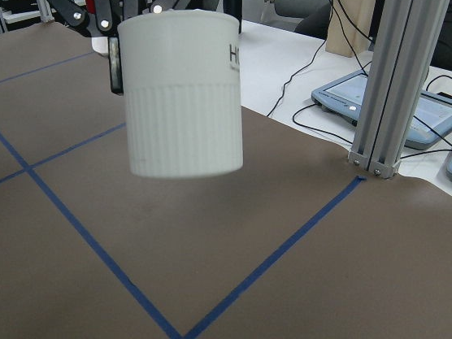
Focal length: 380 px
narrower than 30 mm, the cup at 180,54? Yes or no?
No.
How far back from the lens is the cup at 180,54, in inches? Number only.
9.3
